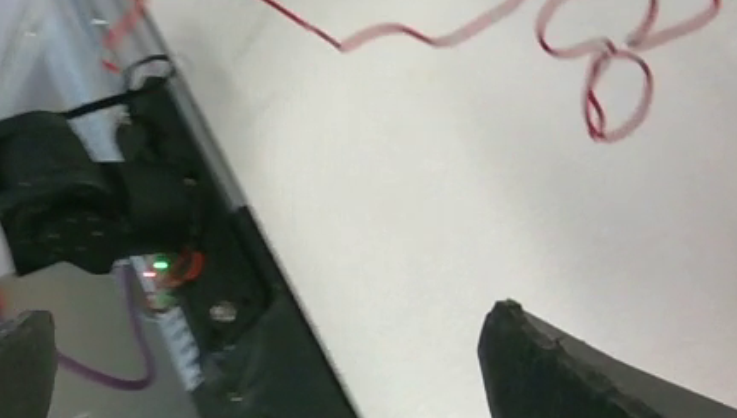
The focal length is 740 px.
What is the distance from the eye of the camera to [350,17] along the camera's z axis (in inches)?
16.03

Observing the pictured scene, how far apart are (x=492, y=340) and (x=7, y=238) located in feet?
1.120

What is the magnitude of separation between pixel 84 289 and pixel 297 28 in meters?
0.310

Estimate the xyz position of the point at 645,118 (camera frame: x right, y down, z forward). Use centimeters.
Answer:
(10.8, -3.6, 31.0)

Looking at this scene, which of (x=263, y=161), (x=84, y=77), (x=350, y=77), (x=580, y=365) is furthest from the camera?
(x=84, y=77)

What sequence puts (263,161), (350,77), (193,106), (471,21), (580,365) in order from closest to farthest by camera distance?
(580,365) → (471,21) → (350,77) → (263,161) → (193,106)

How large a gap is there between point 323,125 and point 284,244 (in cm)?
7.7

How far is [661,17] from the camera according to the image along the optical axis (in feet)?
1.004

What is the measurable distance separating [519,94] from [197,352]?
284 mm

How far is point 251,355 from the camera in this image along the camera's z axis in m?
0.461

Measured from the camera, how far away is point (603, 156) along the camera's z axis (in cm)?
32.1

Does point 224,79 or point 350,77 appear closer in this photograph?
point 350,77

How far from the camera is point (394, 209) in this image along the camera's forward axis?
389mm

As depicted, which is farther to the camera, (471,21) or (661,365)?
(471,21)

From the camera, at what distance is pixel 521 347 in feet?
0.424

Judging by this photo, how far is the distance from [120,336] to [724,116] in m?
0.447

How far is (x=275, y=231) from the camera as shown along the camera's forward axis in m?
0.447

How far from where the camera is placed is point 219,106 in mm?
481

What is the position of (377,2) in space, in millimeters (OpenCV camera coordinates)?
(3, -109, 396)

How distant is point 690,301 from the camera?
11.79 inches

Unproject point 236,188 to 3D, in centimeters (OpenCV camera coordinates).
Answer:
(-8.7, -1.3, 47.1)

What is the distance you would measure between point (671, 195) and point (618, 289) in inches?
1.70

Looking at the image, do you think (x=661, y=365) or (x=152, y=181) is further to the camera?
(x=152, y=181)
